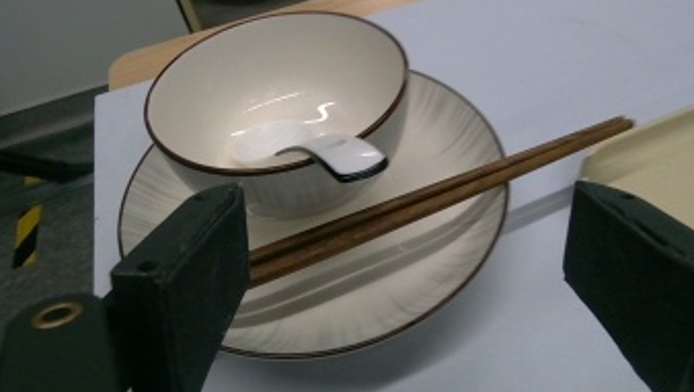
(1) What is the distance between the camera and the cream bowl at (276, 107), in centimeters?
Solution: Approx. 24.3 cm
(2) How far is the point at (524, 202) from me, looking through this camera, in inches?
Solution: Approx. 8.9 in
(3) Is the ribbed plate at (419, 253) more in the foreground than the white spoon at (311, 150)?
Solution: No
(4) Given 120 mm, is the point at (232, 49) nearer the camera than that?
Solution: No
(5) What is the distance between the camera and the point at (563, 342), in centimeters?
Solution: Approx. 17.9 cm
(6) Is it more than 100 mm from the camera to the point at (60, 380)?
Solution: No
